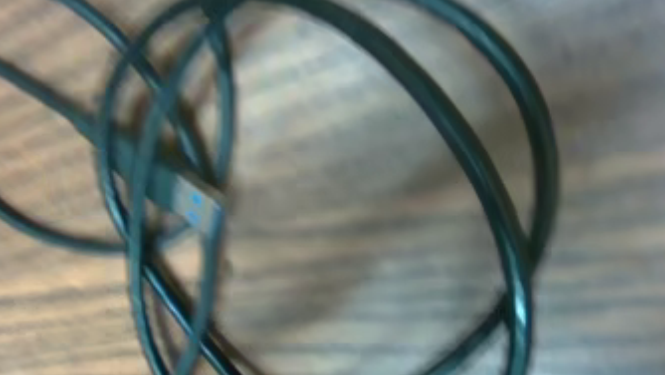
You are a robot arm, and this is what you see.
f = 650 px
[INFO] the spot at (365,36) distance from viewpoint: 158 millimeters
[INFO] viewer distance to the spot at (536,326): 164 millimeters
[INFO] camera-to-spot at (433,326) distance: 171 millimeters
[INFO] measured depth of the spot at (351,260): 172 millimeters
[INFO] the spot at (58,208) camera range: 192 millimeters
